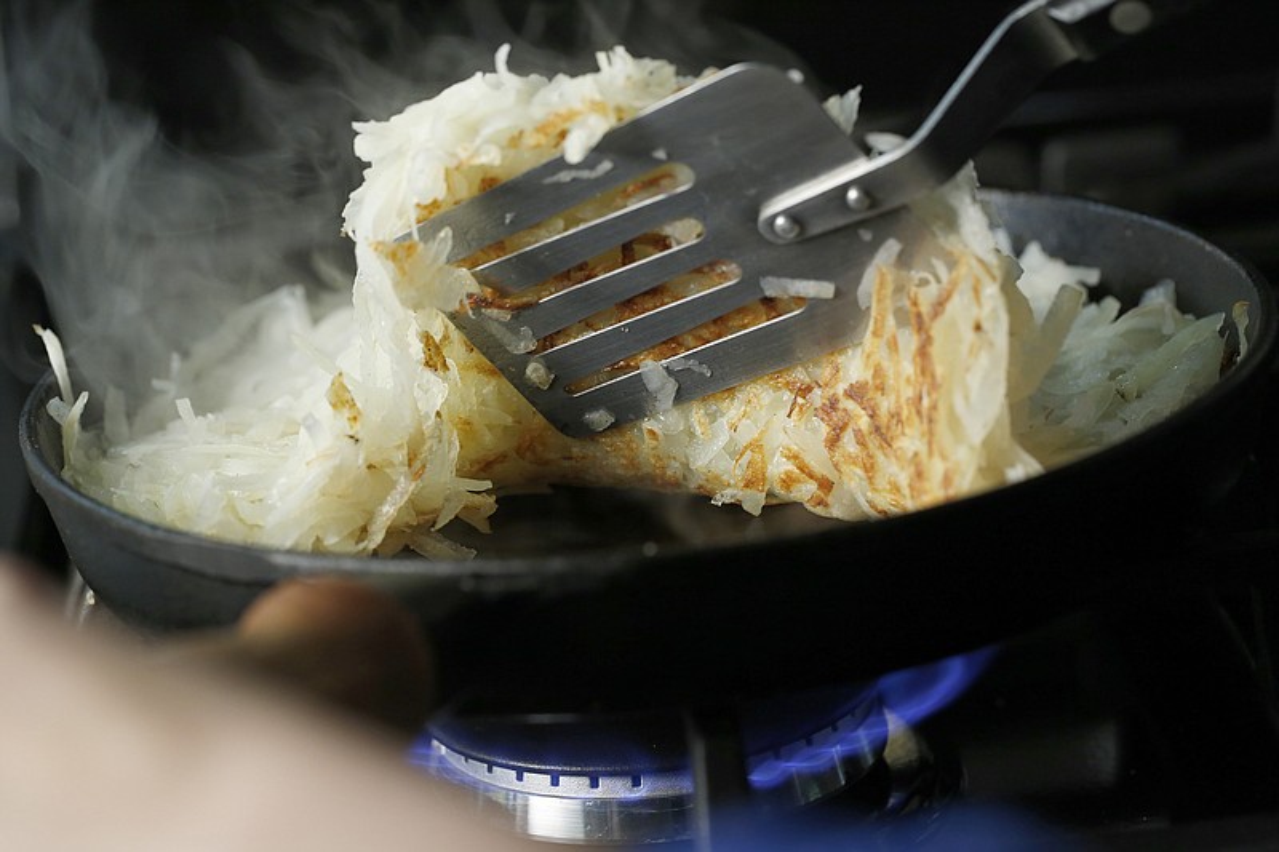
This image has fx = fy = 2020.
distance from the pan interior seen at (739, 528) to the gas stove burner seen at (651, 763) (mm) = 61
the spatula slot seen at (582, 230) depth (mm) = 415
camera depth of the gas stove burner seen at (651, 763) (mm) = 407
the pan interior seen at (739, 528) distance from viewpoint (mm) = 443
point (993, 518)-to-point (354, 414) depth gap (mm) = 64
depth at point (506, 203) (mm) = 415
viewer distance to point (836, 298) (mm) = 411
